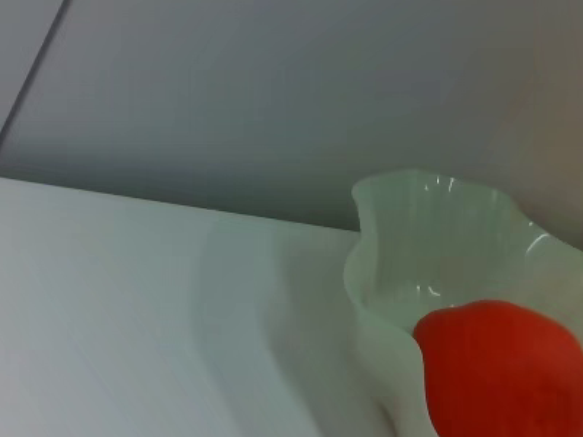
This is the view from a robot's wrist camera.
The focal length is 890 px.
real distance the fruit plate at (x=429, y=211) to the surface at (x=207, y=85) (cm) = 14
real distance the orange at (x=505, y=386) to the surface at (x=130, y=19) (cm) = 21
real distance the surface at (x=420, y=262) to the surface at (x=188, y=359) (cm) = 16
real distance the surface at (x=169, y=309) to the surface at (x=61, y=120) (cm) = 10
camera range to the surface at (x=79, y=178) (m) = 0.41
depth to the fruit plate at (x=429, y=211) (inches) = 18
